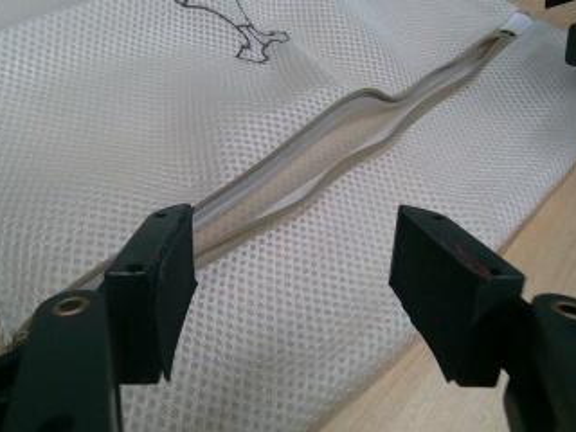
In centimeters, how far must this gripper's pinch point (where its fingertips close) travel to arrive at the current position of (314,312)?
5.5

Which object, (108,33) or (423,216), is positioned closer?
(423,216)

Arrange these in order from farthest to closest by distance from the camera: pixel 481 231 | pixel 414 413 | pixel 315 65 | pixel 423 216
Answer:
pixel 315 65, pixel 481 231, pixel 414 413, pixel 423 216

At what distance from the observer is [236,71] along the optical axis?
0.741ft

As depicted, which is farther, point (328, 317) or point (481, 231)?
point (481, 231)

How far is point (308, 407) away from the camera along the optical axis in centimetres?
13.8

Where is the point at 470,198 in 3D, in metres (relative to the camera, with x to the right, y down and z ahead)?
(0.093, -0.009, 0.207)

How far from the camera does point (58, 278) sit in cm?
13.8

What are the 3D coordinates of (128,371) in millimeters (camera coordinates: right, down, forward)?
(-28, 27, 66)

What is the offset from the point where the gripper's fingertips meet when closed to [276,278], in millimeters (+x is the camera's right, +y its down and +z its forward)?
(-5, 18, 48)

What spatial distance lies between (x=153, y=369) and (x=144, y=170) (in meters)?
0.128

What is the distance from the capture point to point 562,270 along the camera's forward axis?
19.9 centimetres

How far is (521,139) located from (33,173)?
0.857 feet

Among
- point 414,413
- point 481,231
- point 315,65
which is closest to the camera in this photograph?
point 414,413

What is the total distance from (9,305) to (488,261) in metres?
0.150

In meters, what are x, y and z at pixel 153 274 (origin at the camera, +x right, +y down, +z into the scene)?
(-0.023, 0.010, 0.066)

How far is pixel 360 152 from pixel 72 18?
0.591ft

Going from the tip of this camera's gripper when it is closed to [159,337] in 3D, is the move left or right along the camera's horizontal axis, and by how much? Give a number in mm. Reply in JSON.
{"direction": "left", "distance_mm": 23}

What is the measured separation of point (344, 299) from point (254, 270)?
1.54 inches

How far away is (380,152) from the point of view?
213 mm

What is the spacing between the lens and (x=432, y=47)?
0.277m

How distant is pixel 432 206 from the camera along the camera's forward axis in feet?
0.652

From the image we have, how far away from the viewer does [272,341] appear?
148 millimetres

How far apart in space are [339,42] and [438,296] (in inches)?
8.63

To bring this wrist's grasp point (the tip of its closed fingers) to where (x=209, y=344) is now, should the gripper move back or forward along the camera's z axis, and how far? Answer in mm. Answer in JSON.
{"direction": "forward", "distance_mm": 27}

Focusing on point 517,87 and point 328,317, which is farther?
point 517,87

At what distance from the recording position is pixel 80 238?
0.149 metres
